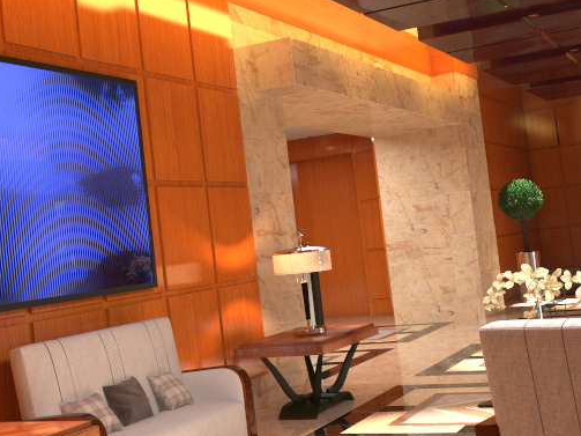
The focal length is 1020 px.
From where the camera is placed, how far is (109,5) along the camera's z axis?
22.9ft

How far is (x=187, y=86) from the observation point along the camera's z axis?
7917 mm

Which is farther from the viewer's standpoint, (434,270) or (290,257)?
(434,270)

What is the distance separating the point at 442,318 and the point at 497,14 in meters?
5.69

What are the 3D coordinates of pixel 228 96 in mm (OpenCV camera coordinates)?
(-524, -1018, 8572)

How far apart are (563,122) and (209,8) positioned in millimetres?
13994

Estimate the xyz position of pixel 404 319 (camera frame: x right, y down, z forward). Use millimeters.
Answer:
(1641, 1474, 15208)

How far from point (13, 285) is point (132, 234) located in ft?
4.41

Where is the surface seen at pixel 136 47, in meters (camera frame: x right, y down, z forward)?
(-1.10, -1.22, 7.25)

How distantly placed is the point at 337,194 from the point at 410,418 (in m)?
9.98

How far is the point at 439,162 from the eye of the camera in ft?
49.1

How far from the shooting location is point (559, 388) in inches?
151

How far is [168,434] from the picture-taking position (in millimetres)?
5686

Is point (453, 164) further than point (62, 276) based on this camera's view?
Yes

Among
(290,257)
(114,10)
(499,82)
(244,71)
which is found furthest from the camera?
(499,82)

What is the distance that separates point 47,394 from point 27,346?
28 cm

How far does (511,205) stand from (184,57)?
9.76 metres

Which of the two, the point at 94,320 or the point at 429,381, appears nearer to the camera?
the point at 94,320

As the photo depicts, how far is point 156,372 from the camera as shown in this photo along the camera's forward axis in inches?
252

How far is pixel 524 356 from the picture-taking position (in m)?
3.90

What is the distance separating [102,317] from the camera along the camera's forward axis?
648 centimetres

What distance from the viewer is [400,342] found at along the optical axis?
12.6 meters

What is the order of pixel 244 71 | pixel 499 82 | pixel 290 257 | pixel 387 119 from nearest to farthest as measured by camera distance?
pixel 290 257 → pixel 244 71 → pixel 387 119 → pixel 499 82
